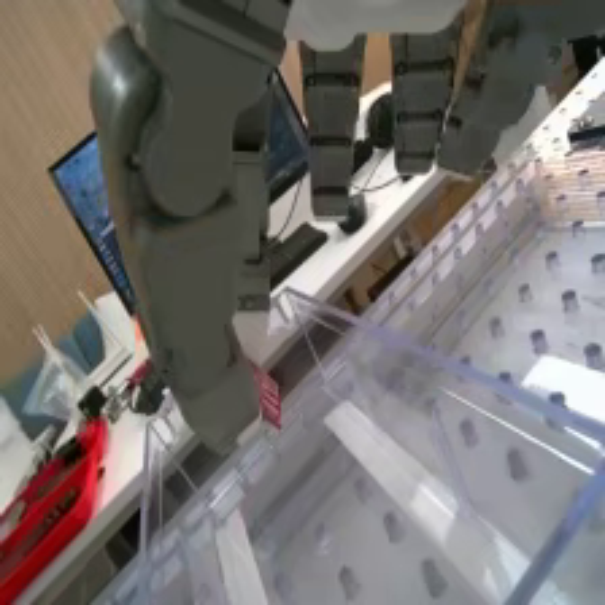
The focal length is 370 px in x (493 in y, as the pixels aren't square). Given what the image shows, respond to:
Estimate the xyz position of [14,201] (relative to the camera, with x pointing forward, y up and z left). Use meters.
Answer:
(2.219, 0.457, 1.762)

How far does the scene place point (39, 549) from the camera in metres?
0.478

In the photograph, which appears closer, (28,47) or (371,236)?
(371,236)

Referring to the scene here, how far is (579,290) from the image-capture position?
186 mm

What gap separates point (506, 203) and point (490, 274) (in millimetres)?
78

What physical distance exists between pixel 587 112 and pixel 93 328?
242.9 cm

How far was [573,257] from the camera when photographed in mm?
204

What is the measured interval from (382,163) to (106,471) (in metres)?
0.760

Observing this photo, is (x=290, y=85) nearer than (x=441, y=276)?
No

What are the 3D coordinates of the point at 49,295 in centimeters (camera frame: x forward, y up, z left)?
(232.0, 2.8, 162.0)

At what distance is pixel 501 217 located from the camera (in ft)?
0.918

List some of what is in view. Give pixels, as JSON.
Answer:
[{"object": "clear container", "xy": [444, 365]}, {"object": "small red board", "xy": [268, 395]}]

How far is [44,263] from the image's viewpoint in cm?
229.7

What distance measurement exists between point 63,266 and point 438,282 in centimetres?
264.4

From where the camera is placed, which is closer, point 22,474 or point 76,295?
point 22,474

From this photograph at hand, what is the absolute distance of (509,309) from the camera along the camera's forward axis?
0.207 metres

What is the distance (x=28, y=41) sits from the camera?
2167 millimetres

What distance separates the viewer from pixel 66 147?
2283 mm
